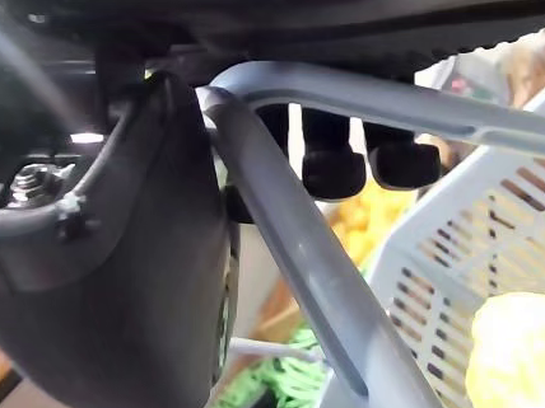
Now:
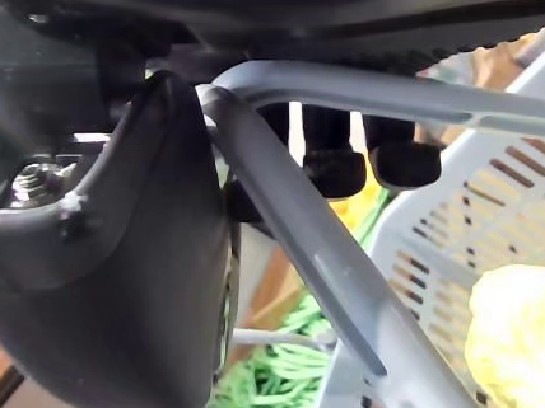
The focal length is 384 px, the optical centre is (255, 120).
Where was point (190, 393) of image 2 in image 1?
on the gripper
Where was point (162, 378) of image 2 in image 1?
on the gripper
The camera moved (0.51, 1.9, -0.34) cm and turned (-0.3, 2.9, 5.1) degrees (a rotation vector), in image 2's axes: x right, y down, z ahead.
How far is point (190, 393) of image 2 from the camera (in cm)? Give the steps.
Same point in image 1: it moves with the camera, so can't triangulate
Estimated depth: about 7.0 cm
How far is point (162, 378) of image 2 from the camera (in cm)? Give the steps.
Same point in image 1: it moves with the camera, so can't triangulate
Estimated depth: about 6.3 cm
